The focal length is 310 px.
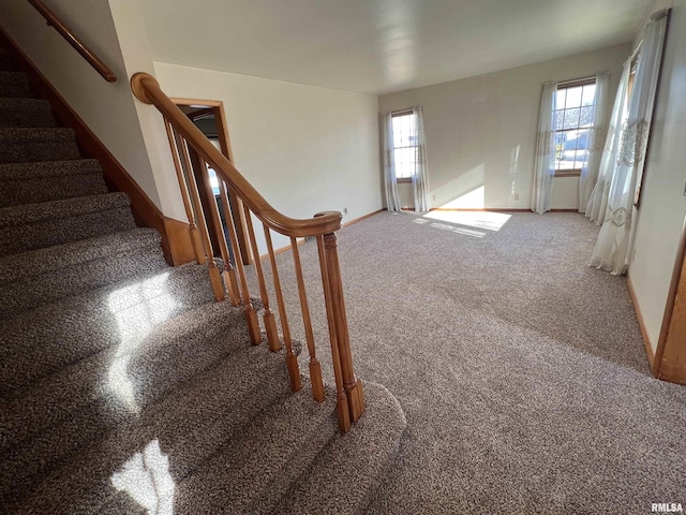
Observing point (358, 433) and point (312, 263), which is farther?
point (312, 263)

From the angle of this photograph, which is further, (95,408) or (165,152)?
(165,152)

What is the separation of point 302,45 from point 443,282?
267cm

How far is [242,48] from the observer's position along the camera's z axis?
2.89m

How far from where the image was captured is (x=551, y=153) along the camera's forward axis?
5.04 m

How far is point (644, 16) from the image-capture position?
3.10 m

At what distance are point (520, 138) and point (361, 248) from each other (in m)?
3.47

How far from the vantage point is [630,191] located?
266 cm

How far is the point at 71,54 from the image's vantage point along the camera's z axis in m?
1.56

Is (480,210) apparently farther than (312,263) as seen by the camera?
Yes

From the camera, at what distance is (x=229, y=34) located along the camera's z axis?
256 cm

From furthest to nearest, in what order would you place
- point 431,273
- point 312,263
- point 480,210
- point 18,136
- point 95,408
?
point 480,210 → point 312,263 → point 431,273 → point 18,136 → point 95,408

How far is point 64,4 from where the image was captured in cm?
143

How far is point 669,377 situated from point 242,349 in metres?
2.22

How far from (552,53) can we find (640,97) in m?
2.50

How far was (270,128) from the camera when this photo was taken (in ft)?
13.5

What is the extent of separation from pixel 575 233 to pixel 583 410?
3472mm

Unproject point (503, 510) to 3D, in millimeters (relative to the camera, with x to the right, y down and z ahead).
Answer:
(598, 942, 1144)

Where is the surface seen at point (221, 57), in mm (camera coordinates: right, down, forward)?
(-1217, -2000, 3066)

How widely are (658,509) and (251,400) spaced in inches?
61.0

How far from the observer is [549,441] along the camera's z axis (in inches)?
54.2

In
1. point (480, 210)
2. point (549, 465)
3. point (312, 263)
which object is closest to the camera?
point (549, 465)

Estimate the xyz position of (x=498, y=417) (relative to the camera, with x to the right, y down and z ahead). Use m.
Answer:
(0.77, 0.79, 1.51)
